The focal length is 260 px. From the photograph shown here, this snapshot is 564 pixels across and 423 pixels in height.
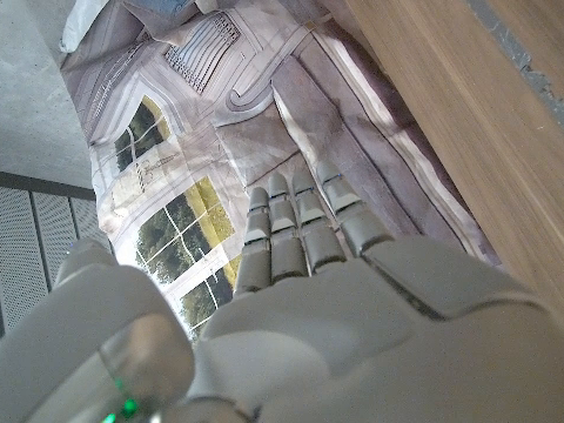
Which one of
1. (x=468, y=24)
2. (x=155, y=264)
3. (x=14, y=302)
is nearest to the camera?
(x=468, y=24)

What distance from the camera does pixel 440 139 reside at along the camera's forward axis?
47.6cm

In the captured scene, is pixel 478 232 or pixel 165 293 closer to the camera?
pixel 478 232

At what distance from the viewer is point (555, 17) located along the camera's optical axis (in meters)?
0.218

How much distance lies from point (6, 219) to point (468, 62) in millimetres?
1682

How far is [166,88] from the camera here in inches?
28.08

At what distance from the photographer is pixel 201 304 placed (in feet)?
1.935

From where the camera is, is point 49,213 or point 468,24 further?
point 49,213

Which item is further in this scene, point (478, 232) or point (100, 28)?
point (100, 28)

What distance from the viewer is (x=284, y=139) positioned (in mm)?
610

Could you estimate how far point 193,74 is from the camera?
2.221 ft

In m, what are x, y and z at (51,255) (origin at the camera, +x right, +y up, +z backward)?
(-1.156, -0.202, -1.214)

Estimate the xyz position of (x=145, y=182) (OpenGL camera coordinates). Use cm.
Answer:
(-34.6, 6.6, -63.6)

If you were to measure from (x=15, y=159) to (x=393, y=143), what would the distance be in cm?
160.1

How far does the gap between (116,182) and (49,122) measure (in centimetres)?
74.3

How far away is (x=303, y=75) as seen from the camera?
0.607 meters

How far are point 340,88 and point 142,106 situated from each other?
0.558m

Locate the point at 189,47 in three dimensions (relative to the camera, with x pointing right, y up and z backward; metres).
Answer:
(-0.234, 0.378, -0.651)

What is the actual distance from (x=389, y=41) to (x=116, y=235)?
727mm

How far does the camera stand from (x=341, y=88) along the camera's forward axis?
59.8cm

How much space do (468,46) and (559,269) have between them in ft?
0.863

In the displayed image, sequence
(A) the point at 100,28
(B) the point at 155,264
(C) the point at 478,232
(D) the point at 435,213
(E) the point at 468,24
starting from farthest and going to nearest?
(A) the point at 100,28 > (B) the point at 155,264 > (D) the point at 435,213 > (C) the point at 478,232 > (E) the point at 468,24

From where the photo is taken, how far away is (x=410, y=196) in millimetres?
545
